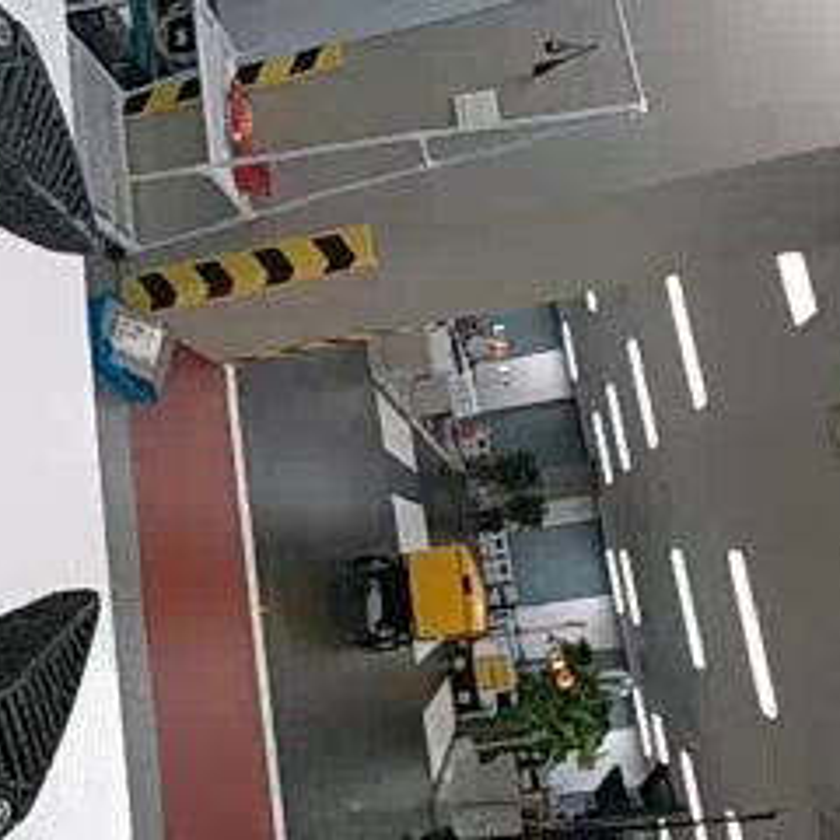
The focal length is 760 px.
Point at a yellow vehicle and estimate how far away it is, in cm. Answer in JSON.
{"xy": [421, 586], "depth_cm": 474.4}
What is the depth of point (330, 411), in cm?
509.9
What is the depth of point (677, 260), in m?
2.667
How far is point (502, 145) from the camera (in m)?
2.100
